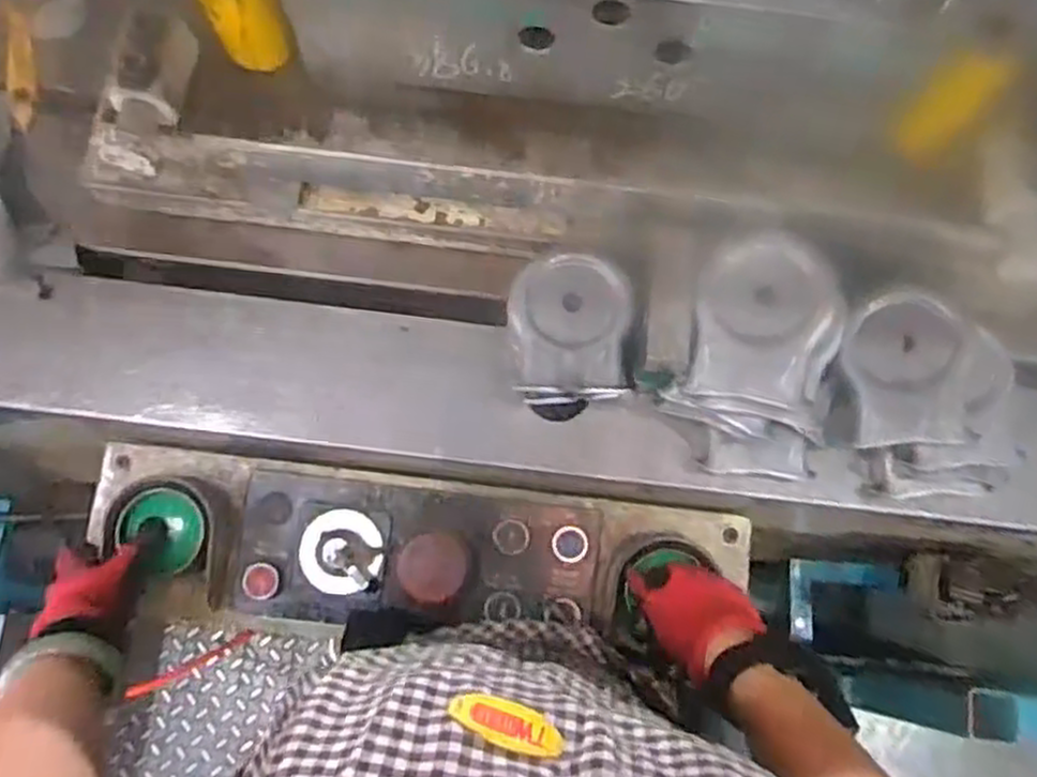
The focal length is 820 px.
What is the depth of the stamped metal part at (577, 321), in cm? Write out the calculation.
Opposite edges: (569, 253), (569, 405)
Physical size ~ 11.9 cm
Size in pixels = 405 - 253 = 152 px
Depth = focal length * physical size / size in pixels = 820 * 11.9 / 152 = 64.2 cm
